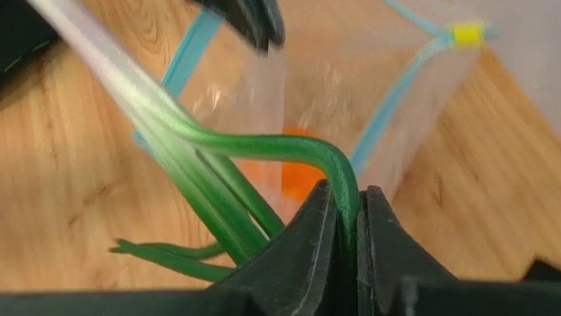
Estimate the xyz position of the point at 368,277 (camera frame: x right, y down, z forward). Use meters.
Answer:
(0.014, 0.019, 0.084)

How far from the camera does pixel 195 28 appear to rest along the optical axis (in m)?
0.280

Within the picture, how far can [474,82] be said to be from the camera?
0.513 meters

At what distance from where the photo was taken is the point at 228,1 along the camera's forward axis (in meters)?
0.231

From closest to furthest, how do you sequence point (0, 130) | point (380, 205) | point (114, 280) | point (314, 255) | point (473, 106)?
point (314, 255) → point (380, 205) → point (114, 280) → point (473, 106) → point (0, 130)

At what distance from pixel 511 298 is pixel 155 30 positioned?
61.2cm

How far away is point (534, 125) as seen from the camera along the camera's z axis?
0.478 m

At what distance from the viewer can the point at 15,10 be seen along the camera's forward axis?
603 millimetres

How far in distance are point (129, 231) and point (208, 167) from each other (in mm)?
344

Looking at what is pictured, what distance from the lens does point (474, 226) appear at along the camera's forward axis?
1.436ft

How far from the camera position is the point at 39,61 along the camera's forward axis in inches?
23.61

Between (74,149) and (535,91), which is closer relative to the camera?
(535,91)

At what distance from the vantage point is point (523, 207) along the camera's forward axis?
1.441 feet

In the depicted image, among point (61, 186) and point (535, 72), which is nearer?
point (535, 72)

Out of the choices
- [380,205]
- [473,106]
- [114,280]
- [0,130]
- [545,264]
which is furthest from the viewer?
[0,130]

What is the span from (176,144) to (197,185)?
0.54 inches

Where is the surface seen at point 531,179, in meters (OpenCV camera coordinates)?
(0.230, 0.020, 0.451)

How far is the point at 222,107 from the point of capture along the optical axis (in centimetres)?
50.1

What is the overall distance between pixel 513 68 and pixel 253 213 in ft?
1.433

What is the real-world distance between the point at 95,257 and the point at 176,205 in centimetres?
7.9

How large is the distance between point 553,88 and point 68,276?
0.461 metres

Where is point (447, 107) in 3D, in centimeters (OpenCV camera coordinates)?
(16.8, -5.0, 50.2)
